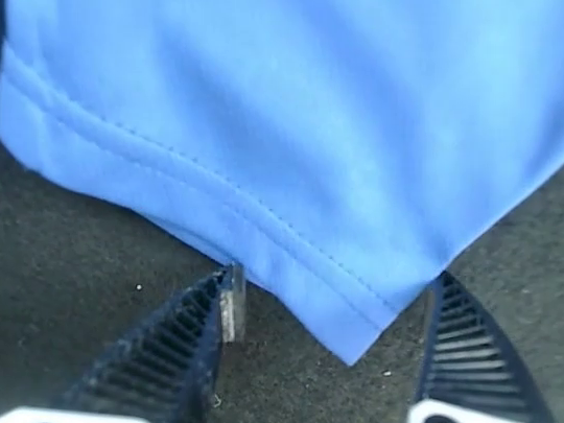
**Question:** Determine the distance from the spot at column 90, row 71 to the blue shirt at column 298, row 95. Report lengths in centimeters.
**Answer:** Taking depth into account, the spot at column 90, row 71 and the blue shirt at column 298, row 95 are 4.8cm apart.

**Question:** Determine the distance from the spot at column 273, row 67 to the spot at column 465, row 201. Report lengths in centimeters.
**Answer:** Taking depth into account, the spot at column 273, row 67 and the spot at column 465, row 201 are 5.7cm apart.

**Question:** Determine the distance from the spot at column 335, row 211 to the spot at column 167, row 396. Report lengths in centimeters.
**Answer:** Taking depth into account, the spot at column 335, row 211 and the spot at column 167, row 396 are 5.8cm apart.

**Question:** Determine the distance from the spot at column 285, row 242 to the spot at column 328, row 263. Report lengths in centimeters.
**Answer:** Taking depth into account, the spot at column 285, row 242 and the spot at column 328, row 263 are 1.2cm apart.

**Question:** Tell me how far into the scene the blue shirt at column 298, row 95 sits, measured from the camera. Report lengths in centimeters.
**Answer:** The camera sees the blue shirt at column 298, row 95 at a depth of 11.0cm.

